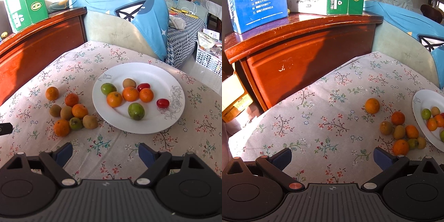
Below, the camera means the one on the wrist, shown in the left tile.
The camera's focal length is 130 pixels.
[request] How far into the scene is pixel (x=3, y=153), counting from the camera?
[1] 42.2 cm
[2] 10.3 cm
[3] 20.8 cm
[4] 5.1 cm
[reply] 3
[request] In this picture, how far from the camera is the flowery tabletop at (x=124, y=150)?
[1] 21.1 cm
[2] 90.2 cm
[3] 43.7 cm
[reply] 1
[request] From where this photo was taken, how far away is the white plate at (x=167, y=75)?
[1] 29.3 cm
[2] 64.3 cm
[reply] 1
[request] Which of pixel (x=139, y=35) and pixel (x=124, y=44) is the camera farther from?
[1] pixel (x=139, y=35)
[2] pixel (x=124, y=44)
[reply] 2
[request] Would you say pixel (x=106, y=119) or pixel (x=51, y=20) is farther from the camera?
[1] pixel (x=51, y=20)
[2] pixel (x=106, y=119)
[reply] 1
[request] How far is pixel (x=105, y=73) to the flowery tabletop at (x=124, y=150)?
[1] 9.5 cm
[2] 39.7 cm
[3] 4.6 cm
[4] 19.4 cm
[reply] 4
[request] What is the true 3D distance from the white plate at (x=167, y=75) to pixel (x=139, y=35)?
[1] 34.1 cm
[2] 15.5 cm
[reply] 2
